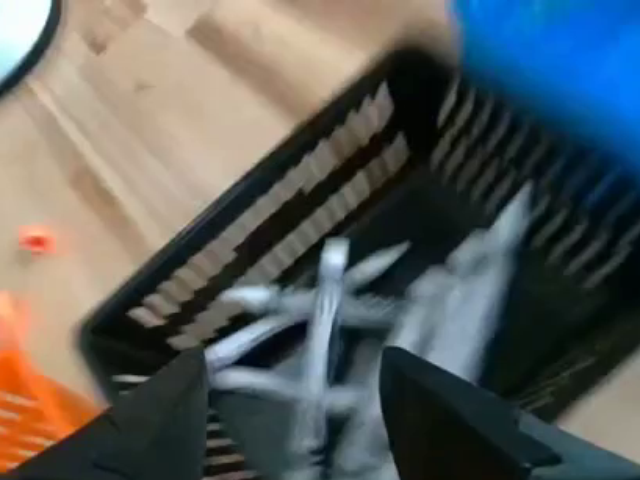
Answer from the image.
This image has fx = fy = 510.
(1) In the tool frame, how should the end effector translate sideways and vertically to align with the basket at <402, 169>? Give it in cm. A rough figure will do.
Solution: The gripper should go 5 centimetres to the right and 3 centimetres up.
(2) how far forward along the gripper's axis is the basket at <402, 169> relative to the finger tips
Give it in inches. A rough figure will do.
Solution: Looks like 4 inches.
